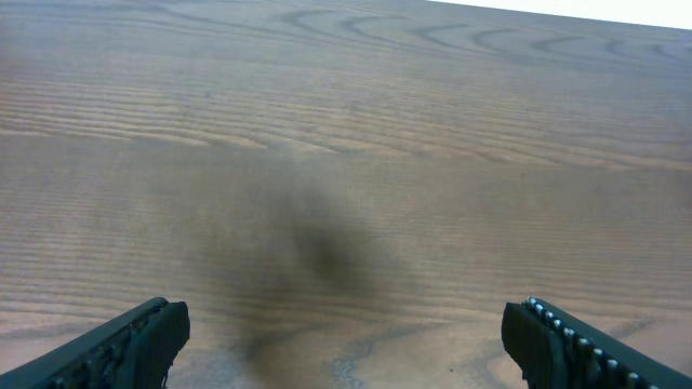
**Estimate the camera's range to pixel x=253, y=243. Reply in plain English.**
Maybe 31.3 cm.

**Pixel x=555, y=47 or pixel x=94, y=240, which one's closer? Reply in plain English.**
Pixel x=94, y=240 is nearer the lens.

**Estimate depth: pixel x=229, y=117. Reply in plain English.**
Roughly 39.1 cm.

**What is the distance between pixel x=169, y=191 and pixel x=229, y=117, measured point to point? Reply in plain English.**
Roughly 11.0 cm.

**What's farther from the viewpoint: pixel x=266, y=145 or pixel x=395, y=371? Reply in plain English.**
I think pixel x=266, y=145.

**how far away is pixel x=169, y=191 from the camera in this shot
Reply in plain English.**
That's 33.0 cm.

